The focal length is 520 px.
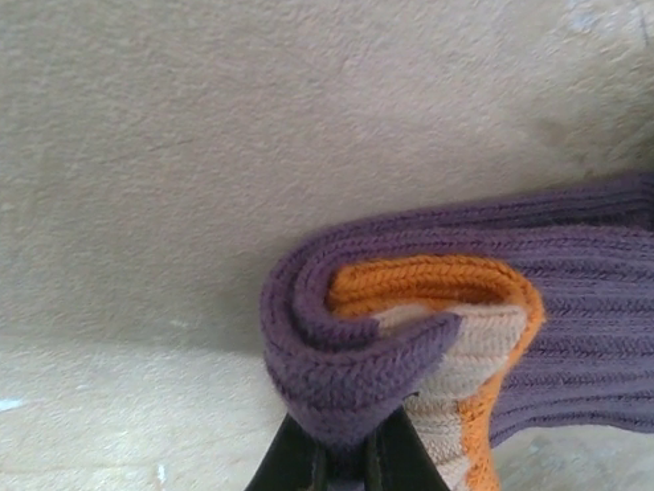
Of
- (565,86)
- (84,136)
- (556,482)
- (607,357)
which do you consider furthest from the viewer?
(556,482)

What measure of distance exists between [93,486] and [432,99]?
100 millimetres

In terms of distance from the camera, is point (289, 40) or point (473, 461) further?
point (473, 461)

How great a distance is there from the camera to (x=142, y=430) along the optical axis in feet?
0.336

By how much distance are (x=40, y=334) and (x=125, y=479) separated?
0.145ft

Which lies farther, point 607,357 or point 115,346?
point 607,357

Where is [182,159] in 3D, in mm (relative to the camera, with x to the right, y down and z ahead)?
(-20, -12, 73)

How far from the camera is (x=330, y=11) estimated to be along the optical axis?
0.067 m

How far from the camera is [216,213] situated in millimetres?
80

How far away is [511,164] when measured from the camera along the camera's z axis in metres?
0.094

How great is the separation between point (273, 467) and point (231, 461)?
5.8 cm

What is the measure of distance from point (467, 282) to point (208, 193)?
44mm

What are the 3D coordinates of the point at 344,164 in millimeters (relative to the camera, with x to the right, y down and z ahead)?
(3, -13, 82)

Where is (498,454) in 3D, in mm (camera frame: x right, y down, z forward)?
(54, 65, 162)

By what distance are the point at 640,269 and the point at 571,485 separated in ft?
0.449

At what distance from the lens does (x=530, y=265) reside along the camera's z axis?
0.096 meters

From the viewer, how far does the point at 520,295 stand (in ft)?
0.271

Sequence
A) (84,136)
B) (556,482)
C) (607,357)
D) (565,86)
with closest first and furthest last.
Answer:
(84,136), (565,86), (607,357), (556,482)

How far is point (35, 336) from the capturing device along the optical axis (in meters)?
0.082

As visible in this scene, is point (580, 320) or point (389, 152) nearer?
point (389, 152)

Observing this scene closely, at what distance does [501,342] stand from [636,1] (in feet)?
0.198

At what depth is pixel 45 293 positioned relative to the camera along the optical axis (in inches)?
3.07

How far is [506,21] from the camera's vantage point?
0.077 meters
